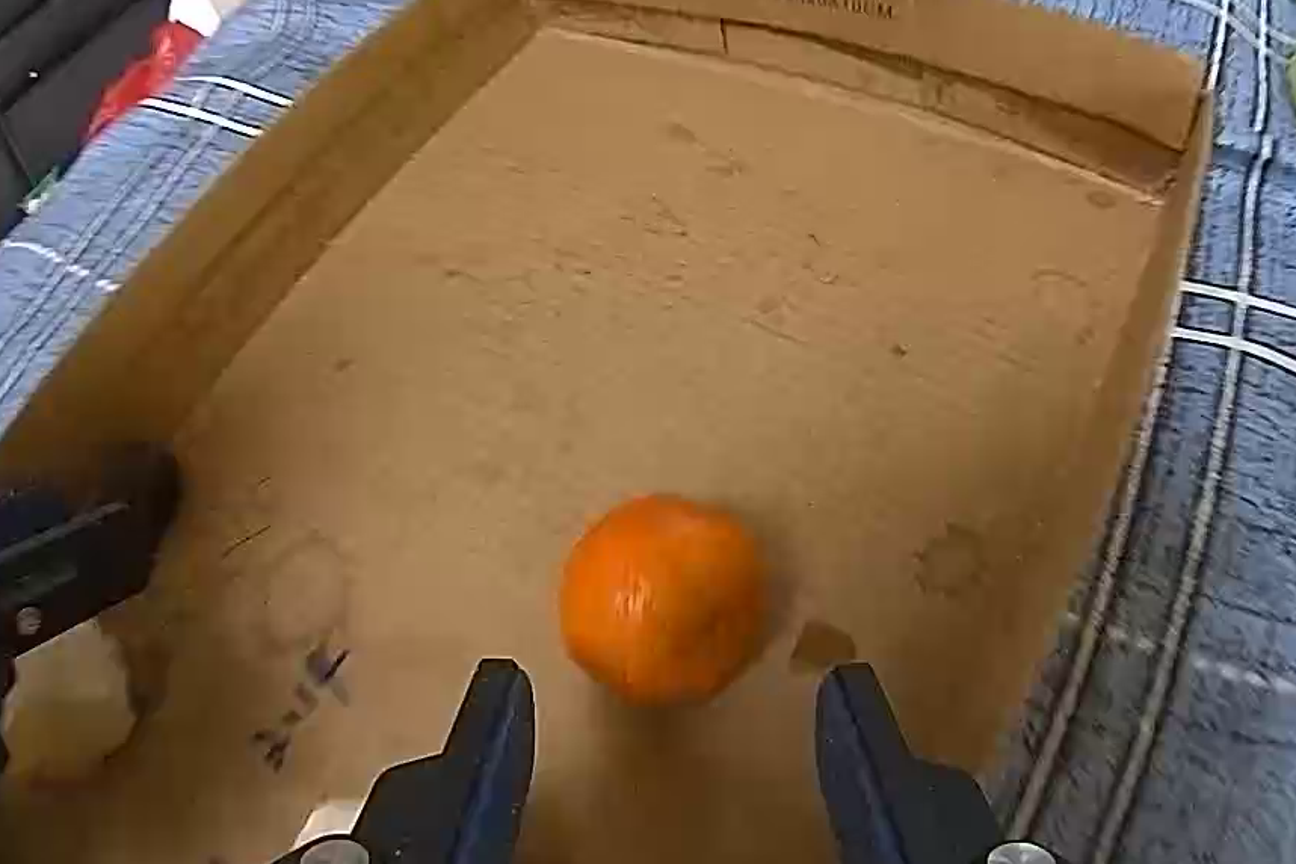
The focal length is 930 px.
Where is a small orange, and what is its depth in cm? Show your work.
Pixel: (660, 604)
Endpoints: (661, 494), (661, 706)
Apparent size = 706 - 494 = 212 px
Actual size ≈ 3.4 cm
Distance = focal length · actual size / apparent size = 930 · 3.4 / 212 = 14.9 cm
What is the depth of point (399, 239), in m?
0.234
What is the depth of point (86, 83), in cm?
80.9
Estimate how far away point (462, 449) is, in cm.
19.3
